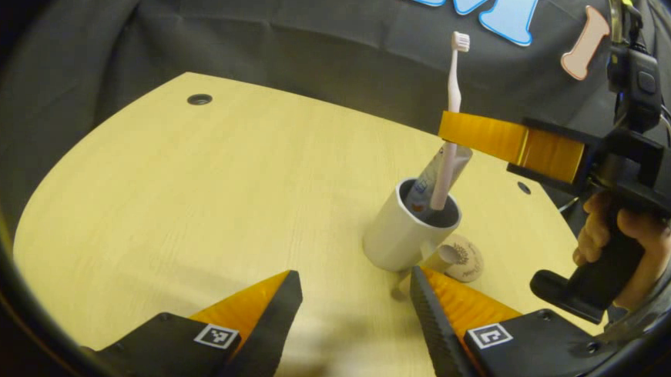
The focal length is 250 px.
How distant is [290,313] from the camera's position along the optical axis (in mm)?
124

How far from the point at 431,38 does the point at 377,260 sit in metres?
0.587

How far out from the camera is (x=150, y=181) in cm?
27.0

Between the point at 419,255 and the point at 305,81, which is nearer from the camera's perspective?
the point at 419,255

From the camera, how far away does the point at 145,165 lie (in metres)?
0.285

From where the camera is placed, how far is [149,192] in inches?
10.08

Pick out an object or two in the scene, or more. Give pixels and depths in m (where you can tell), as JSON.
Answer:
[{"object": "round coaster", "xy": [464, 258]}, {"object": "white cup", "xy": [400, 234], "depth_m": 0.233}, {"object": "wooden desktop", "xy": [212, 192], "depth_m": 0.293}, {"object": "pale pink toothbrush", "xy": [455, 93]}, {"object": "toothpaste tube", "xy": [426, 180], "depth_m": 0.219}]

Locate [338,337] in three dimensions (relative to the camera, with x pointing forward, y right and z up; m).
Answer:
(0.199, -0.001, -0.165)

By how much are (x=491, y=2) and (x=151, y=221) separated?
84.7 cm

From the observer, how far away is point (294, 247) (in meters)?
0.270

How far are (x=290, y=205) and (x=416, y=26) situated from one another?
55.7 centimetres

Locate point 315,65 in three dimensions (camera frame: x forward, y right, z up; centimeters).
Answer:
(57.3, -5.9, 36.4)

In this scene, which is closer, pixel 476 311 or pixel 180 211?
pixel 476 311

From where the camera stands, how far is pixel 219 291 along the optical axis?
207 mm

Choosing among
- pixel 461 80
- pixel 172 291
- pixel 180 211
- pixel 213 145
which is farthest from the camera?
pixel 461 80

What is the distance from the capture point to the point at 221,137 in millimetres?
379

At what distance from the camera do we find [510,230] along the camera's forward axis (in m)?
0.374

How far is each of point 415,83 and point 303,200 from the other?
0.485m
